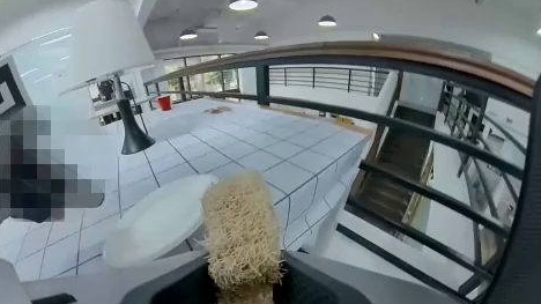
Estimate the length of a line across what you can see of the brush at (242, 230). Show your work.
Physical size ~ 4.2 cm
Endpoints: (206, 234), (279, 227)
Size in the image = sqrt((279 - 206)**2 + (234 - 227)**2) = 73 px
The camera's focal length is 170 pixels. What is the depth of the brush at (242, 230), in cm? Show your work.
Depth = focal length * physical size / size in the image = 170 * 4.2 / 73 = 9.8 cm
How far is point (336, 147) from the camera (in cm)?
34.2
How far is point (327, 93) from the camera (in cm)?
562.2
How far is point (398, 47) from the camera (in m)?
0.343
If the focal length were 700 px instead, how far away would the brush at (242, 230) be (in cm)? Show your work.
Depth = focal length * physical size / size in the image = 700 * 4.2 / 73 = 40.3 cm
